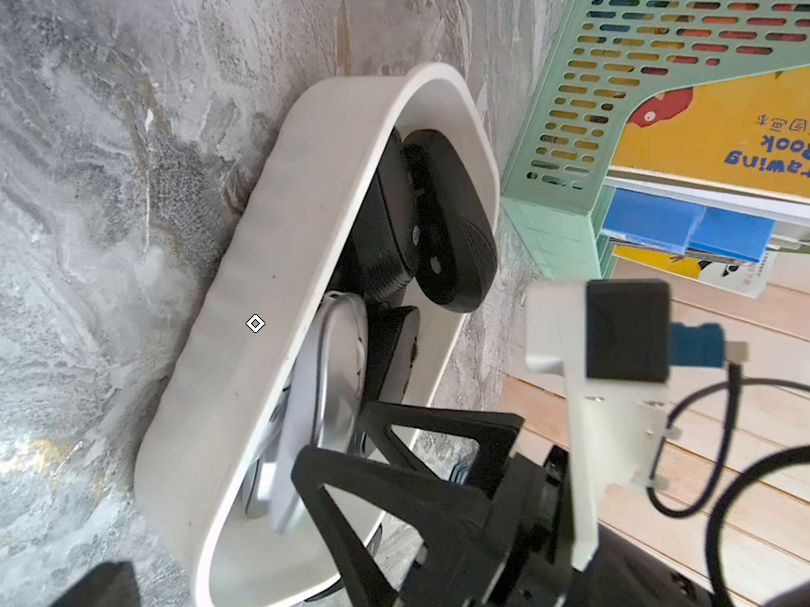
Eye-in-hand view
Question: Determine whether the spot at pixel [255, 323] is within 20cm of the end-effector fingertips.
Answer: Yes.

